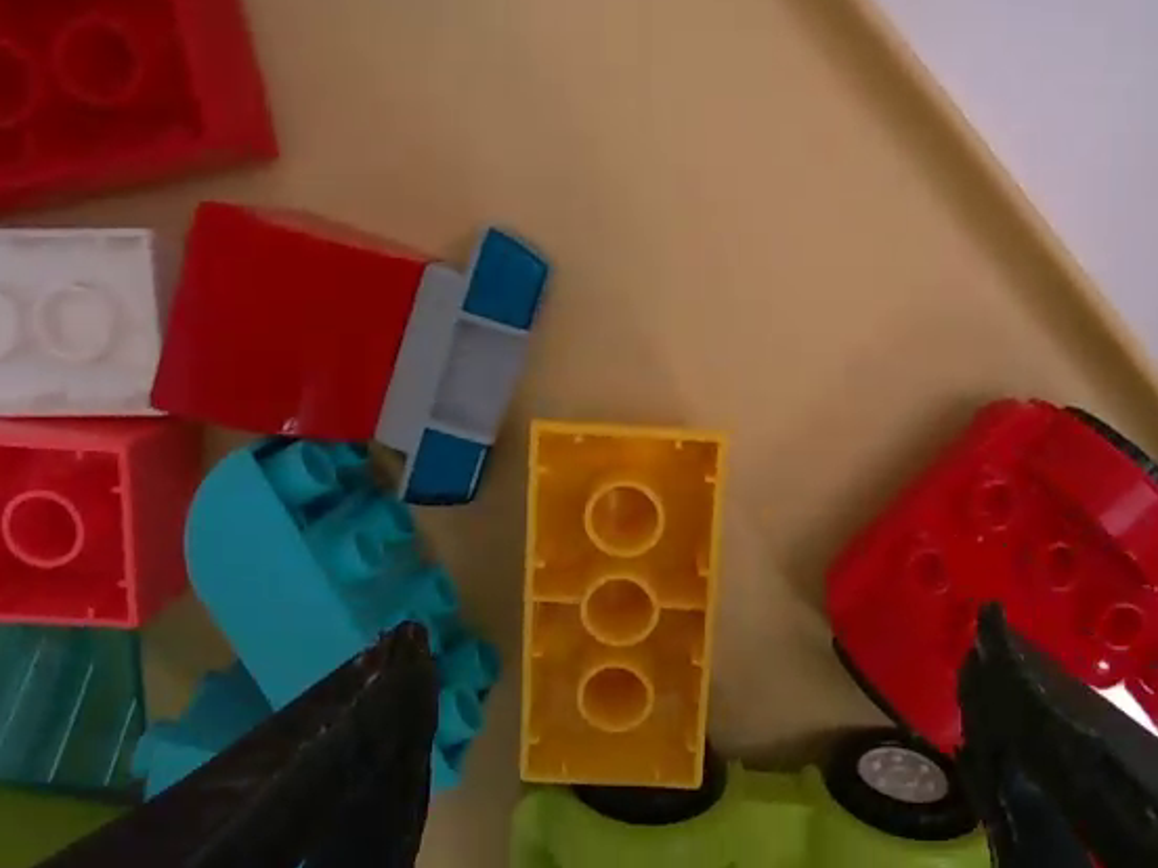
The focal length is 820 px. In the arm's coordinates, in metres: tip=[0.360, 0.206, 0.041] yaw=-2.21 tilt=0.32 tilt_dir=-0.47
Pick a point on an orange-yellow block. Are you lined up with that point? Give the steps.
Orange-yellow block: at (622, 497)
Going straight down, the gripper lands at: (706, 550)
Error right in the image ≈ -0.014 m
Error up in the image ≈ 0.008 m
Image right, in the arm's axes = (cos(yaw), sin(yaw)) = (cos(-2.21), sin(-2.21)) = (-0.597, -0.803)
Image up, in the arm's axes = (-sin(yaw), cos(yaw)) = (0.803, -0.597)
Move = error right × image right + error up × image up = -0.014 × (-0.597, -0.803) + 0.008 × (0.803, -0.597) = (0.015, 0.006) m
Target = tip + move = (0.360, 0.206) + (0.015, 0.006) = (0.375, 0.212) m
Length of the move = √(0.015² + 0.006²) = 0.016 m
Lined up (within 0.02 m)? 0.016 < 0.02, so yes
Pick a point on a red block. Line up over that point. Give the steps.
Red block: at (133, 84)
Going straight down, the gripper lands at: (706, 550)
Error right in the image ≈ -0.083 m
Error up in the image ≈ 0.074 m
Image right, in the arm's axes = (cos(yaw), sin(yaw)) = (cos(-2.21), sin(-2.21)) = (-0.597, -0.803)
Image up, in the arm's axes = (-sin(yaw), cos(yaw)) = (0.803, -0.597)
Move = error right × image right + error up × image up = -0.083 × (-0.597, -0.803) + 0.074 × (0.803, -0.597) = (0.109, 0.022) m
Target = tip + move = (0.360, 0.206) + (0.109, 0.022) = (0.469, 0.228) m
Length of the move = √(0.109² + 0.022²) = 0.111 m
Lined up before the move (within 0.02 m)? 0.111 ≥ 0.02, so no
